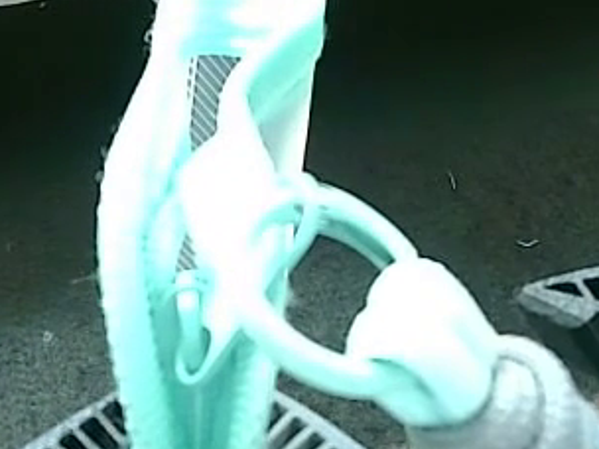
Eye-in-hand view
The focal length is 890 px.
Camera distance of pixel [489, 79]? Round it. ~0.38 m.
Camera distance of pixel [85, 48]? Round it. ~0.37 m.
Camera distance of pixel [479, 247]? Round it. ~0.34 m.
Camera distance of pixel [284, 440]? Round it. ~0.12 m.
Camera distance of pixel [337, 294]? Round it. ~0.32 m.
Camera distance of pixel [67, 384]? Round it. ~0.30 m.
